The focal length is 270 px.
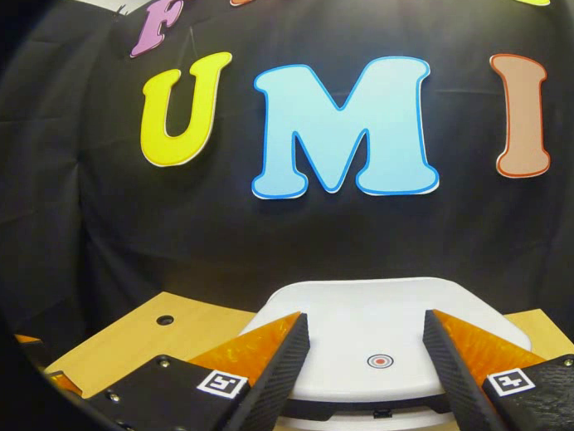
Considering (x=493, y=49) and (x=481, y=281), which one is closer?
(x=493, y=49)

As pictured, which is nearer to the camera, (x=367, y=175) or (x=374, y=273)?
(x=367, y=175)

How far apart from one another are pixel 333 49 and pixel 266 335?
52.9 cm

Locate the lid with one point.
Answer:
(372,328)

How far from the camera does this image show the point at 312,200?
0.475m

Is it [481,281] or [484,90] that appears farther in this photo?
[481,281]

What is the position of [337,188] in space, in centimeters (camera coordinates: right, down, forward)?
(8.6, -5.4, 44.8)

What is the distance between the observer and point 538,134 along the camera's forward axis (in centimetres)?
31.2

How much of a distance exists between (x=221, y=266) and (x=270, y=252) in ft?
0.490

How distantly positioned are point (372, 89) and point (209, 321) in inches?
27.71

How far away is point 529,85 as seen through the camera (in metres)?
0.287

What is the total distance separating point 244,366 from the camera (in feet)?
0.295

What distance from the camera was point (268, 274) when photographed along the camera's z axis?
57.2 centimetres

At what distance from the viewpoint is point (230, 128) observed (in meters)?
0.515

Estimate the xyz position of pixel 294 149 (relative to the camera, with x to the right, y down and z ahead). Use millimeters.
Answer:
(10, -132, 461)

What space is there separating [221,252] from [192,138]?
0.969ft

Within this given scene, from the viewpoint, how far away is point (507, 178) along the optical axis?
1.187 feet

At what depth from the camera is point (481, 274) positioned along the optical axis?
0.436 meters
